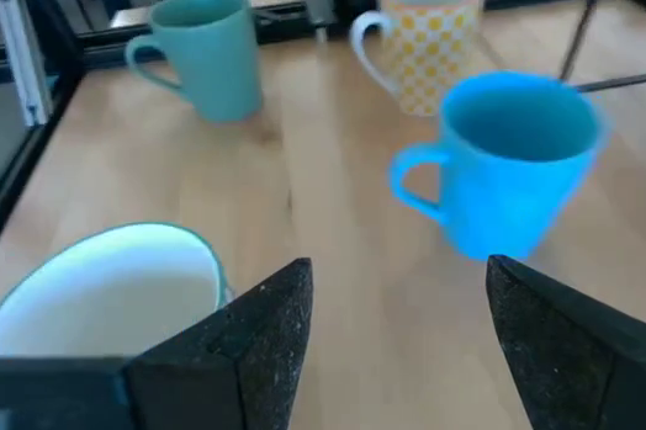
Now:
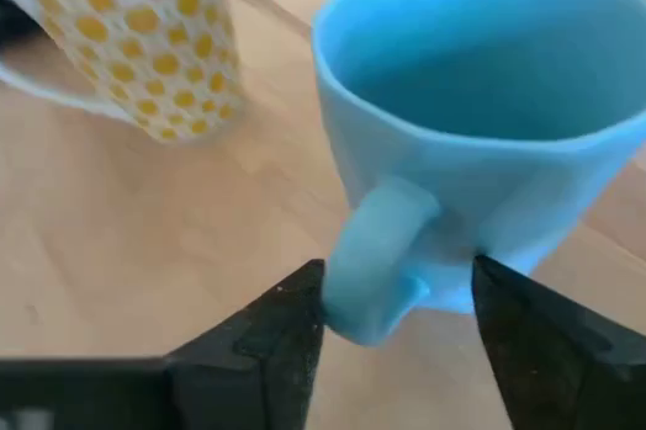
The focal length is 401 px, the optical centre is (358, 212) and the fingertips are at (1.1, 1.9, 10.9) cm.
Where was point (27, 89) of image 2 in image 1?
[366, 64]
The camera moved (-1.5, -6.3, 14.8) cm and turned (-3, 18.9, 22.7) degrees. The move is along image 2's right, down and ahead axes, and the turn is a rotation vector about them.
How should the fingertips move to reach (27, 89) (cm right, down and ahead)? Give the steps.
Match in image 1: (366, 64)
Lens distortion: small
Corrected for the turn = (366, 64) rotated by (3, -18.9, -22.7) degrees = (162, 65)
Parallax in x = 162 - 27 = 135 px
Pixels from centre = 162 - 358 = -196 px
Depth = (focal length · move right - pixels from centre · move ahead) / parallax = (401 · (-1.5) - (-196) · 14.8) / 135 = (-601.5 - (-2900.8)) / 135 = 2299.3 / 135 = 17.0 cm
Right of the camera ≈ -14.2 cm
Down from the camera ≈ -5.3 cm
Offset = (right, down, depth) - fingertips = (-14.2, -5.3, 17.0) - (1.1, 1.9, 10.9) = (-15.3, -7.2, 6.1) cm
If I closed now, would that point be between the fingertips? no
